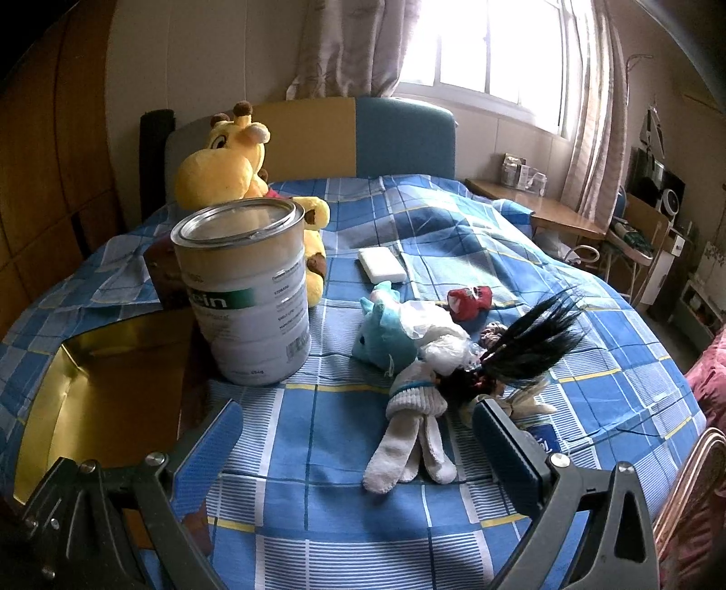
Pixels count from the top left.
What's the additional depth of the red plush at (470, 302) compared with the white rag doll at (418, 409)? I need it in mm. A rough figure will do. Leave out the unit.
131
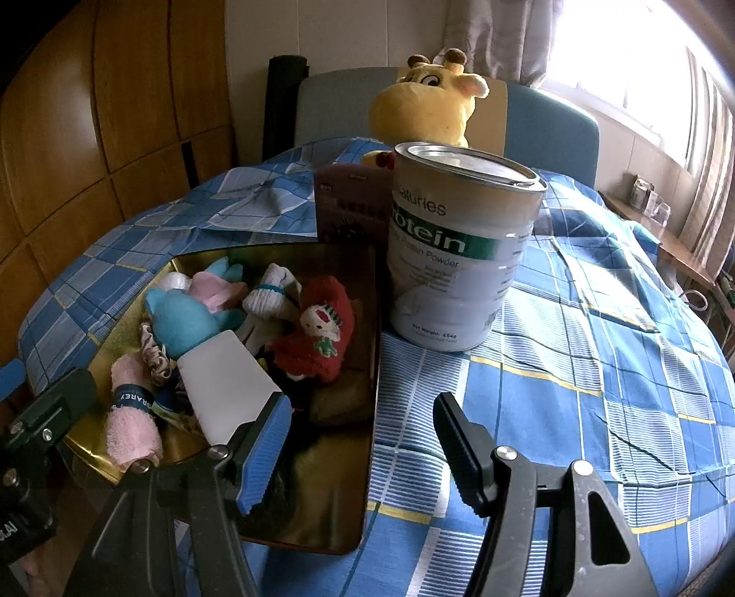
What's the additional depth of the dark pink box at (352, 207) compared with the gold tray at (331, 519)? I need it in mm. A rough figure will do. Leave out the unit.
134
